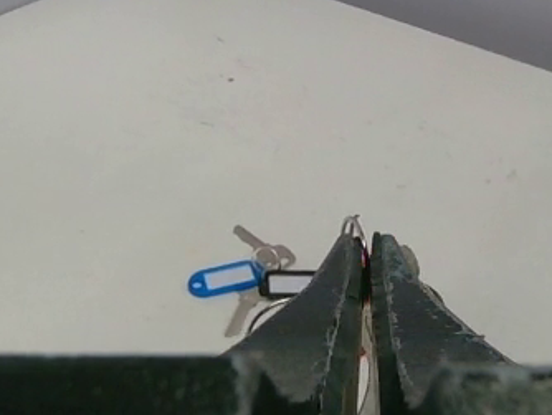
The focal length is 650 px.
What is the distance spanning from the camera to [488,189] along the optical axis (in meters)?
0.509

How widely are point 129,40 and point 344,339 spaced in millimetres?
625

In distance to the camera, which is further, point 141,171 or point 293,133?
point 293,133

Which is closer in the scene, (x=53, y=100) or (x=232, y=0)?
(x=53, y=100)

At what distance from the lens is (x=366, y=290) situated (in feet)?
0.360

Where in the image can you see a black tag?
[285, 285]

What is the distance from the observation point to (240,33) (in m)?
0.684

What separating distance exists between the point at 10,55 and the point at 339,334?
621 millimetres

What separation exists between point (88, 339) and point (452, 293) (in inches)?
8.98

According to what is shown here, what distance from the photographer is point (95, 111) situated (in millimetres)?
570

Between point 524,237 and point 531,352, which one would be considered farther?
point 524,237

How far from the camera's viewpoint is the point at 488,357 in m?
0.076

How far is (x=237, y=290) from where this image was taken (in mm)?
427

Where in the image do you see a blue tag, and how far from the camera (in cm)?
(225,281), 43.1 cm

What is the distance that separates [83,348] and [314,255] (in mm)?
155

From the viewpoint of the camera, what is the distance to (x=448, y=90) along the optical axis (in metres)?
0.617

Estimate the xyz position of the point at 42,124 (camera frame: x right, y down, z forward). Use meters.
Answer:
(-0.187, -0.068, 0.554)

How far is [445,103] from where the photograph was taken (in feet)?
1.965

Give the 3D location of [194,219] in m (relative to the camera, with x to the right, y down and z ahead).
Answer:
(-0.057, 0.008, 0.477)
